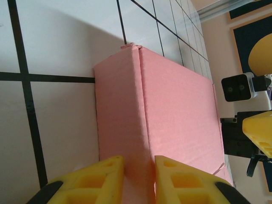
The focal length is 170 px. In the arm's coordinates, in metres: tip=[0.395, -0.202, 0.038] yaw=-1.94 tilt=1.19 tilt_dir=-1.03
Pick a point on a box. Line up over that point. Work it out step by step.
Box: pixel (178, 114)
Going straight down, the gripper lands at: (137, 164)
Error right in the picture ≈ 0.035 m
Error up in the picture ≈ 0.035 m
Picture right, in the arm's axes = (cos(yaw), sin(yaw)) = (cos(-1.94), sin(-1.94)) = (-0.361, -0.933)
Picture up, in the arm's axes = (-sin(yaw), cos(yaw)) = (0.933, -0.361)
Move = error right × picture right + error up × picture up = 0.035 × (-0.361, -0.933) + 0.035 × (0.933, -0.361) = (0.020, -0.045) m
Goal = tip + move = (0.395, -0.202) + (0.020, -0.045) = (0.415, -0.247) m
Length of the move = √(0.020² + (-0.045)²) = 0.049 m
Lined up before the move (within 0.02 m)? 0.049 ≥ 0.02, so no
